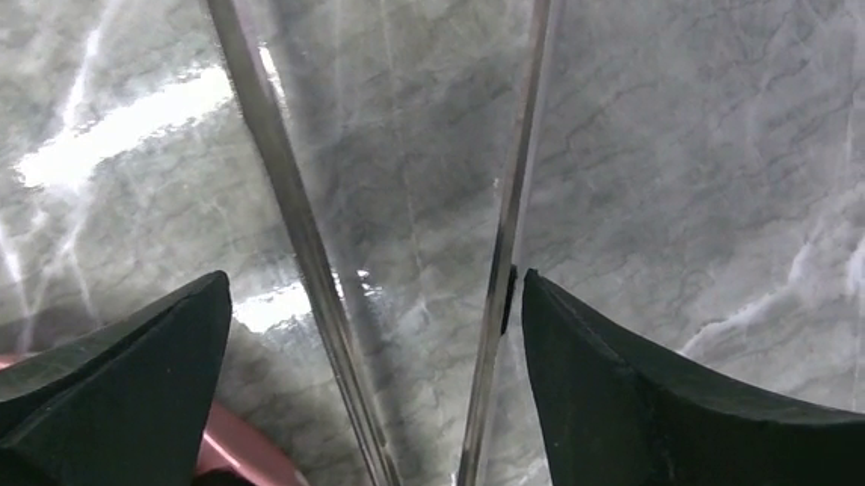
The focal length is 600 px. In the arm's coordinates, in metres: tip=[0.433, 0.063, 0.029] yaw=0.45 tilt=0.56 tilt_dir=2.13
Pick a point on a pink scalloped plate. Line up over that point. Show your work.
Pink scalloped plate: pixel (236, 447)
Spot straight below the gripper: (379, 260)
Gap right in the picture ≈ -0.038 m
Gap up in the picture ≈ -0.047 m
Picture right, in the arm's axes = (cos(yaw), sin(yaw)) = (cos(0.45), sin(0.45)) = (0.900, 0.435)
Picture up, in the arm's axes = (-sin(yaw), cos(yaw)) = (-0.435, 0.900)
Move = gap right * picture right + gap up * picture up = -0.038 * (0.900, 0.435) + (-0.047) * (-0.435, 0.900) = (-0.014, -0.059) m
Goal = tip + move = (0.433, 0.063) + (-0.014, -0.059) = (0.419, 0.004) m
Length of the move = sqrt((-0.014)^2 + (-0.059)^2) = 0.061 m
Already lined up (within 0.02 m)? 0.061 >= 0.02, so no
